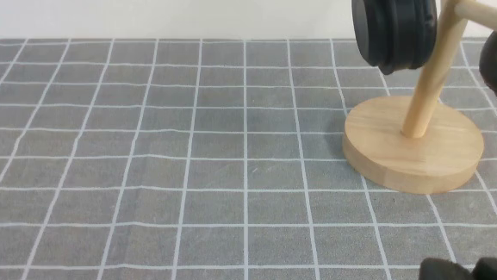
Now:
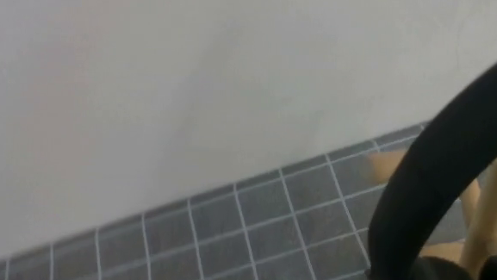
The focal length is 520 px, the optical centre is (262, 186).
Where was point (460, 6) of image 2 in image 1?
out of view
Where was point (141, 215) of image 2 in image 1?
[156, 39]
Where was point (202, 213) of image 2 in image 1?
[212, 48]
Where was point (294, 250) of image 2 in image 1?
[283, 86]
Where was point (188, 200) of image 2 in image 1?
[200, 39]
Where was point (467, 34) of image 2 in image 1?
out of view
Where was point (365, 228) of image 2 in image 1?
[348, 87]
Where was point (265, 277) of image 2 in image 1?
[253, 95]
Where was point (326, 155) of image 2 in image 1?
[330, 39]
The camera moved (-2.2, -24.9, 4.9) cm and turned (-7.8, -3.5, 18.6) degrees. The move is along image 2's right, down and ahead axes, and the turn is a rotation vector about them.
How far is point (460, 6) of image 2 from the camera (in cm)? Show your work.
Match in image 1: out of view, so can't triangulate
Depth by eye ≈ 44.9 cm
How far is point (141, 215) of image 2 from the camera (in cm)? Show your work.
Match in image 1: (156, 39)
Lens distortion: small
Corrected for the turn = (156, 39) rotated by (7.8, 3.5, -18.6) degrees = (130, 1)
Shift in y = 1 − 215 = -214 px
Pixels from centre = 1 − 186 = -185 px
Depth = (focal length × move down − pixels from centre × move ahead) ÷ shift = (520 × (-24.9) − (-185) × 4.9) ÷ (-214) = (-12948 − (-906.5)) ÷ (-214) = -12041.5 ÷ (-214) = 56.3 cm
